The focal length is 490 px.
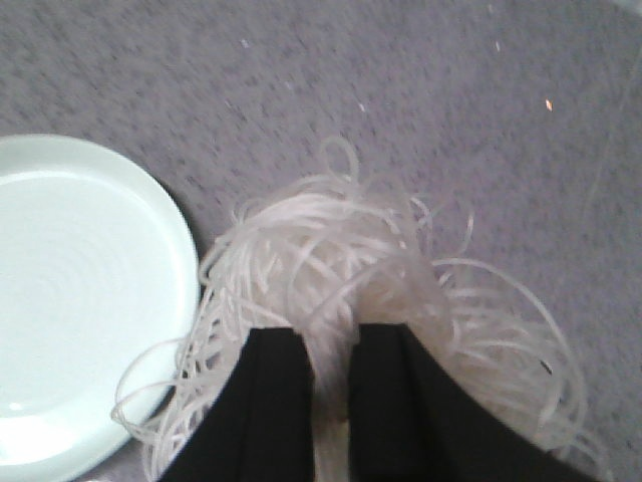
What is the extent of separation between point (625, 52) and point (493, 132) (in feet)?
0.468

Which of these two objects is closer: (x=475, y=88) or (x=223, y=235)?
(x=223, y=235)

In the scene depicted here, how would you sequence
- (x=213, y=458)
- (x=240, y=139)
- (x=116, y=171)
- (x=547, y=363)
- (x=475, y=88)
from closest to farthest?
1. (x=213, y=458)
2. (x=547, y=363)
3. (x=116, y=171)
4. (x=240, y=139)
5. (x=475, y=88)

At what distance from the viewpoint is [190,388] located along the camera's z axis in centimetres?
21.1

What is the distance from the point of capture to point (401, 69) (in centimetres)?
36.0

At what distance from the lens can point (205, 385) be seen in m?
0.192

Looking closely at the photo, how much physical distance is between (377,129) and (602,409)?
0.211 metres

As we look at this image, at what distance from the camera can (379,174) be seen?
32.1cm

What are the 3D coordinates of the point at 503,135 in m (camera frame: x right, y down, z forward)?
(0.128, -0.065, 0.343)

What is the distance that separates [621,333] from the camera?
28.9 cm

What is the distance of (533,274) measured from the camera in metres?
0.300

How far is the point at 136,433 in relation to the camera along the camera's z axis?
22.9cm

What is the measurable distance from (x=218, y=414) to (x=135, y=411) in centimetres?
17.1

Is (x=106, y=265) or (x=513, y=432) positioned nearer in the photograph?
(x=513, y=432)

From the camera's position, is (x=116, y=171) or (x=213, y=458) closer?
(x=213, y=458)

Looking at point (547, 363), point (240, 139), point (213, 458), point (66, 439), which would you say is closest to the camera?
point (213, 458)

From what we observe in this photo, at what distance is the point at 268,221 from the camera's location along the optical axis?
169mm

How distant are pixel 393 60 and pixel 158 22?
0.172 m

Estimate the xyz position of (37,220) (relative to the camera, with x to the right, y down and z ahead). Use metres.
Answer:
(-0.158, -0.005, 0.281)

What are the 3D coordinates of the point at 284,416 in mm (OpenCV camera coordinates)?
(-6, 32, 85)

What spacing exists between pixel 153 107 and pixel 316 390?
26.5 cm

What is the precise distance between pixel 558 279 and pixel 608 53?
0.201 m

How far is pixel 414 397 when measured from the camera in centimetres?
9.2
